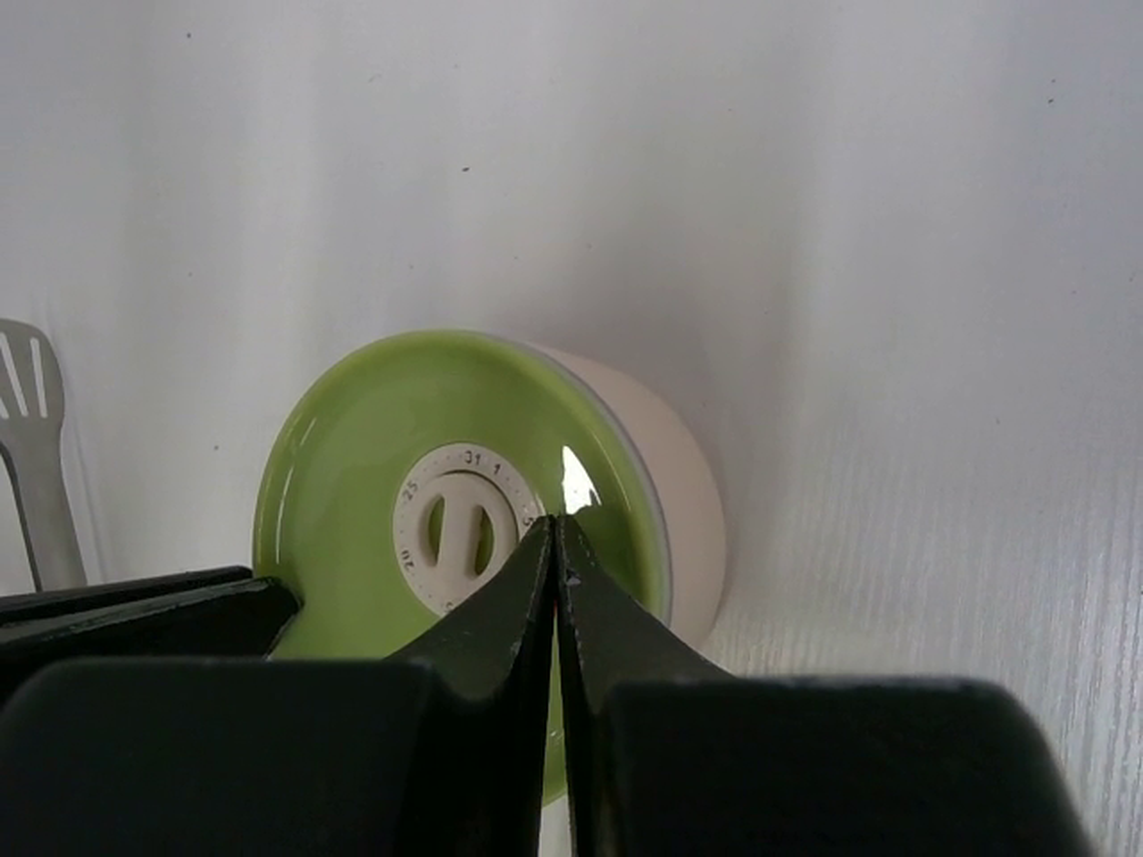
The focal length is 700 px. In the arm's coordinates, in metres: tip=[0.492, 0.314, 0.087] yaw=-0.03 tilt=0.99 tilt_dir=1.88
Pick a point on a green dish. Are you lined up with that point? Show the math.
Green dish: pixel (411, 393)
Where the gripper would land if lowered straight down: (660, 508)
Error right in the image ≈ -0.038 m
Error up in the image ≈ 0.030 m
Image right, in the arm's axes = (cos(yaw), sin(yaw)) = (cos(-0.03), sin(-0.03)) = (1.000, -0.030)
Image up, in the arm's axes = (-sin(yaw), cos(yaw)) = (0.030, 1.000)
Move = error right × image right + error up × image up = -0.038 × (1.000, -0.030) + 0.030 × (0.030, 1.000) = (-0.037, 0.031) m
Goal = tip + move = (0.492, 0.314) + (-0.037, 0.031) = (0.455, 0.345) m
Length of the move = √((-0.037)² + 0.031²) = 0.048 m
Lined up (within 0.02 m)? 0.048 ≥ 0.02, so no
